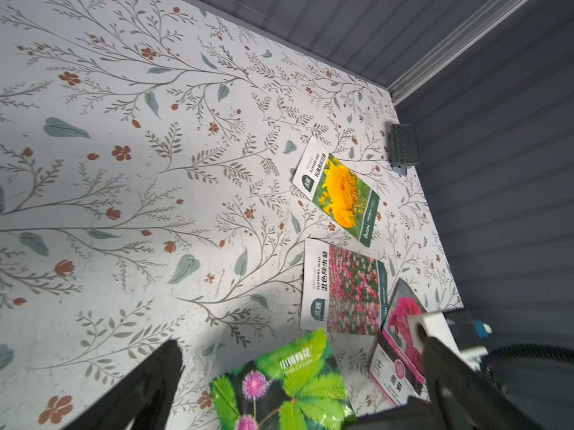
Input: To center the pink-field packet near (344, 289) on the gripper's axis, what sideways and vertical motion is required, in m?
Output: right 0.070 m, down 0.163 m
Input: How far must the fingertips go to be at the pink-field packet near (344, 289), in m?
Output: about 0.273 m
